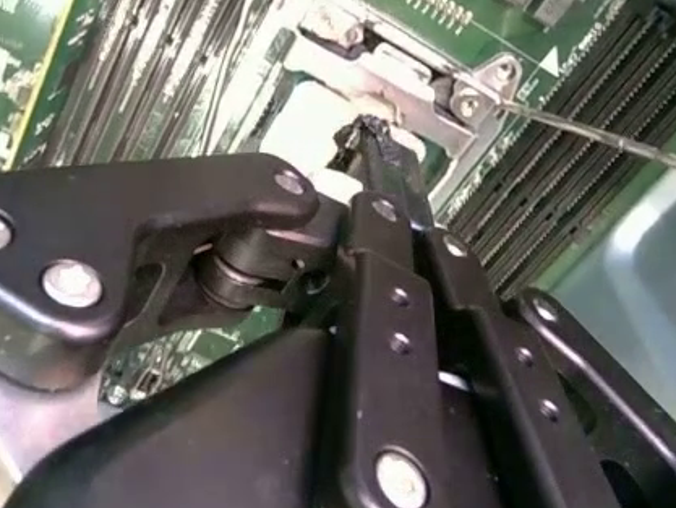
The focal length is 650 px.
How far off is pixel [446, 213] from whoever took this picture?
8.1 inches
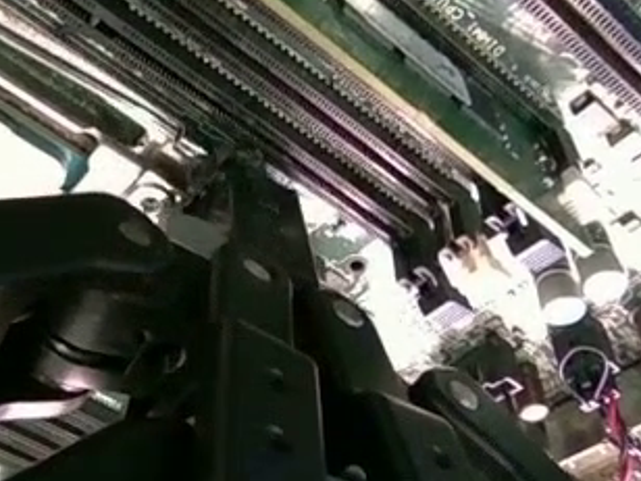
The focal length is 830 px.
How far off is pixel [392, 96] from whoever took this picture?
4.3 inches
